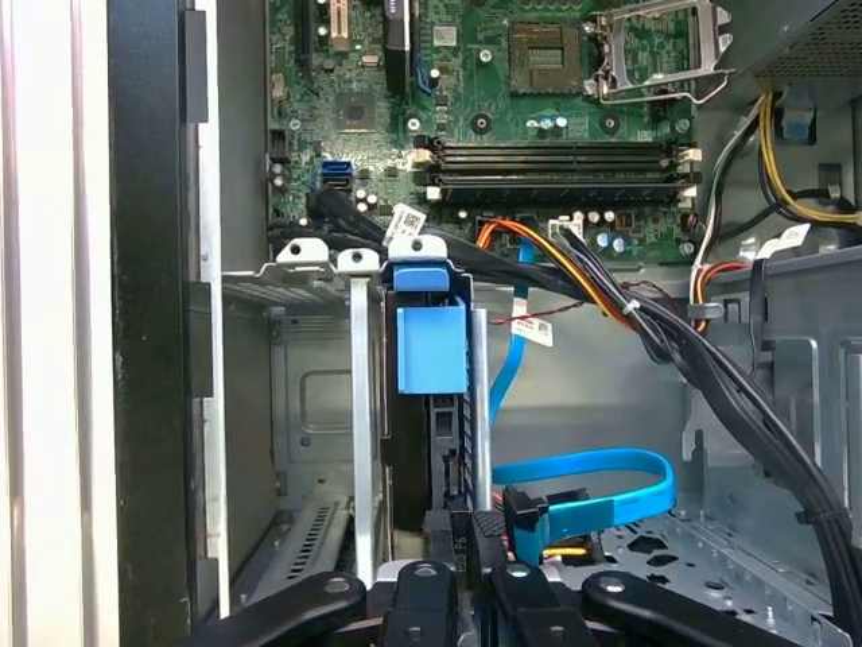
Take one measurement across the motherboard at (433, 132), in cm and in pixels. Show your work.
Physical size ≈ 24.2 cm
Edge pixels: (270, 132), (692, 132)
Size in the image = 692 − 270 = 422 px
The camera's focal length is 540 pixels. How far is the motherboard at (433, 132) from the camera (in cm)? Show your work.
Distance = focal length × physical size / size in the image = 540 × 24.2 / 422 = 31.0 cm
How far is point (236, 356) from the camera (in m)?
0.24
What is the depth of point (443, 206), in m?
0.30
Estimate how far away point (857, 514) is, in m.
0.17
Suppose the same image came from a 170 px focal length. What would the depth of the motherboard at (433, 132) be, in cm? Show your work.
Distance = focal length × physical size / size in the image = 170 × 24.2 / 422 = 9.7 cm
